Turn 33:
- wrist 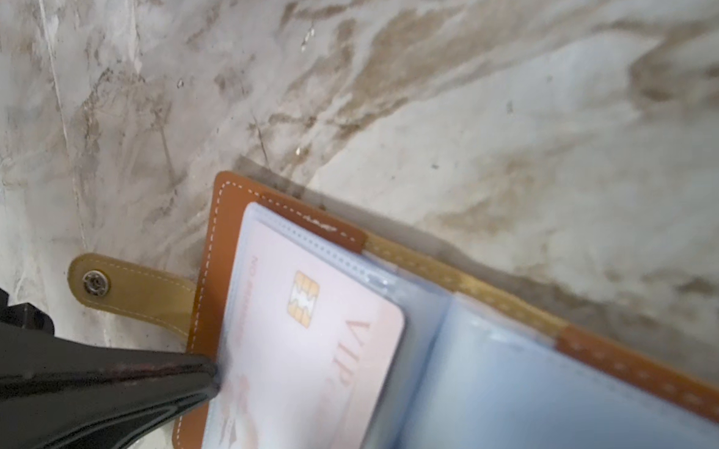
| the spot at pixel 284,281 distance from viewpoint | 10.3 centimetres |
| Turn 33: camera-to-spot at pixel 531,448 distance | 7.5 centimetres |
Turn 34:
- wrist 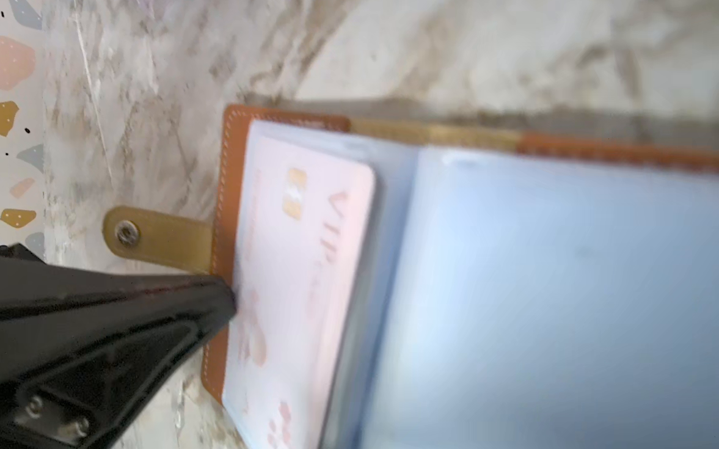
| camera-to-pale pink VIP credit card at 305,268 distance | 10.1 centimetres |
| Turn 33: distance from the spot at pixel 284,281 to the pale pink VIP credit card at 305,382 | 2.4 centimetres |
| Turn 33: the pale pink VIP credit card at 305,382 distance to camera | 9.7 centimetres |
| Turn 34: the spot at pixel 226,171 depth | 13.8 centimetres |
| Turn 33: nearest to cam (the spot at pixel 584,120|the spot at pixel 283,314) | the spot at pixel 584,120 |
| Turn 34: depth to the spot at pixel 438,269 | 8.0 centimetres |
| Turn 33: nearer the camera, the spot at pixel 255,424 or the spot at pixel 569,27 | the spot at pixel 569,27 |
